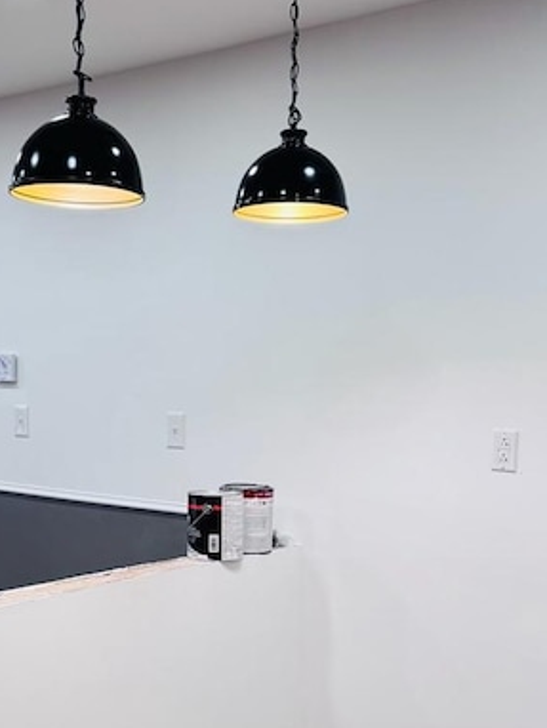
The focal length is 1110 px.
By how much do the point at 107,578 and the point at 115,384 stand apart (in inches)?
49.2

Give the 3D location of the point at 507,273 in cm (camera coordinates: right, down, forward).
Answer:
(63, -24, 317)

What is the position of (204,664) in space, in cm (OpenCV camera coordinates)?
(-19, 84, 306)

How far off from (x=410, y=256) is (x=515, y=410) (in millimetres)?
549

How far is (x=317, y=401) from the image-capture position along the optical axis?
3486 millimetres

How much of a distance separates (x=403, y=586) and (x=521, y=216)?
3.61ft

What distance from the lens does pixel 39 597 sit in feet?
8.31

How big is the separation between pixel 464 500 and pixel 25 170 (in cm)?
159

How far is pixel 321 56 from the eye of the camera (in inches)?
139

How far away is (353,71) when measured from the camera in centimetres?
347

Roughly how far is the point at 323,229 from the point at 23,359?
4.47 ft

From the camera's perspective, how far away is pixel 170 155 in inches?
151

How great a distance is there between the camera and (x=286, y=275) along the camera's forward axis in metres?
3.56

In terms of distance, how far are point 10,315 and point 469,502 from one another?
197 centimetres

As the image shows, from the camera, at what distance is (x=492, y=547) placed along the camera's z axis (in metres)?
3.16

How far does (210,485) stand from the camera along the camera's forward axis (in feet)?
12.1

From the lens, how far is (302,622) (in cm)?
350

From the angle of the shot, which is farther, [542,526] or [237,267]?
[237,267]

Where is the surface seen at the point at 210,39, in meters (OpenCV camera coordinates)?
(-0.21, -1.02, 3.62)
